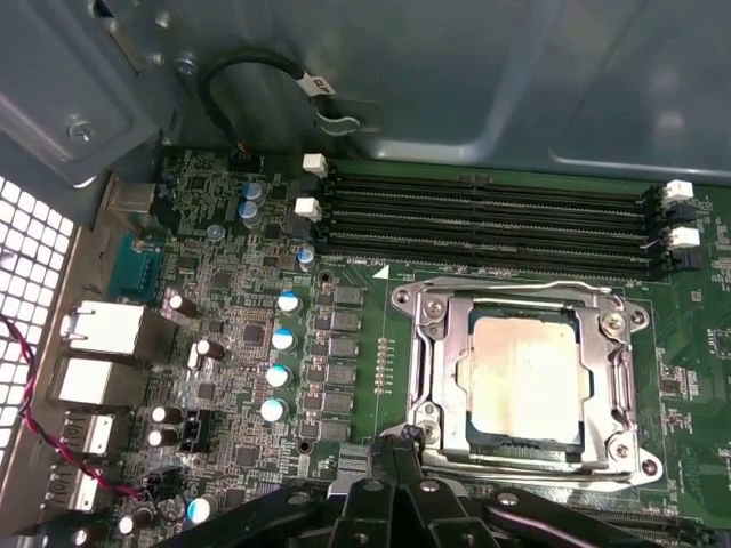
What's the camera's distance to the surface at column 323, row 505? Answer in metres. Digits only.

0.102

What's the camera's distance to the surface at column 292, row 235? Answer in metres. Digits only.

0.176

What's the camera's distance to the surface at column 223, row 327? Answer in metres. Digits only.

0.184

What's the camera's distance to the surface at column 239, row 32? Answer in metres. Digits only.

0.146

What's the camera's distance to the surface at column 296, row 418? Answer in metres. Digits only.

0.172

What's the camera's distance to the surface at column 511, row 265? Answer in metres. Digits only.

0.187

